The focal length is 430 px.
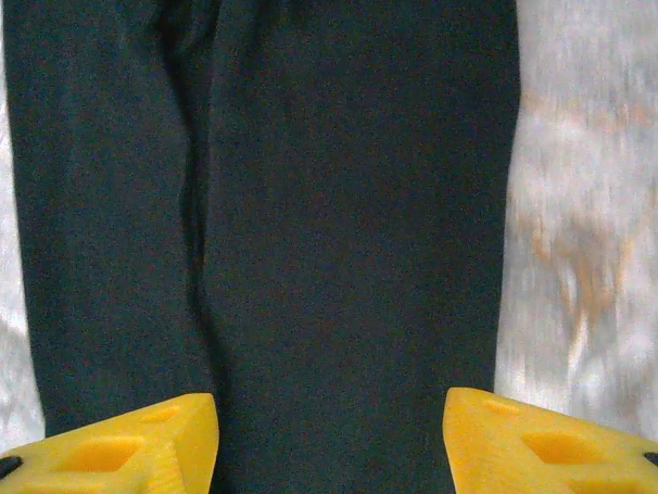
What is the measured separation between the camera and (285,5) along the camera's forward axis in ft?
0.510

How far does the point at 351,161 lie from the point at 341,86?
26 millimetres

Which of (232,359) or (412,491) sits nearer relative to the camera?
(412,491)

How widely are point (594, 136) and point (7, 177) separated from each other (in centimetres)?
30.3

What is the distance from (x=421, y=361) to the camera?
14.4 cm

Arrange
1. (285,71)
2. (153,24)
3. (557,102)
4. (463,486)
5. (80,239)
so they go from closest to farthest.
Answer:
(463,486)
(557,102)
(285,71)
(153,24)
(80,239)

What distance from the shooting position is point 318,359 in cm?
16.2

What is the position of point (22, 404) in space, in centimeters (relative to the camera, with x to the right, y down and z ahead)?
(-18.9, 9.7, 25.6)

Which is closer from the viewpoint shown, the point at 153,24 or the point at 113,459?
the point at 113,459

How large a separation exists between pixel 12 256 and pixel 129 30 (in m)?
0.158

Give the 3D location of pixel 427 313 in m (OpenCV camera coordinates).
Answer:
(0.033, 0.022, 0.143)

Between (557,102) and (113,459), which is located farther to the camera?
(557,102)

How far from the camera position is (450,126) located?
0.136m

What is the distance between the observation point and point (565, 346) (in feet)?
0.419

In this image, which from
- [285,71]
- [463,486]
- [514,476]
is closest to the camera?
[514,476]

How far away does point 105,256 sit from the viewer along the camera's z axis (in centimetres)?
21.5

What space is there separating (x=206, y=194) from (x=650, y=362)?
0.546 ft

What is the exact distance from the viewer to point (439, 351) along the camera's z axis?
0.142 metres

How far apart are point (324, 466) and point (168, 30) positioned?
19.5 cm

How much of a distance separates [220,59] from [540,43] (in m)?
0.118

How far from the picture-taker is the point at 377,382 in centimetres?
15.1

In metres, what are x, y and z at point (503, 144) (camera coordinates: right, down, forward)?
(0.054, -0.031, 0.130)

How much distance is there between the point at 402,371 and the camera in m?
0.147
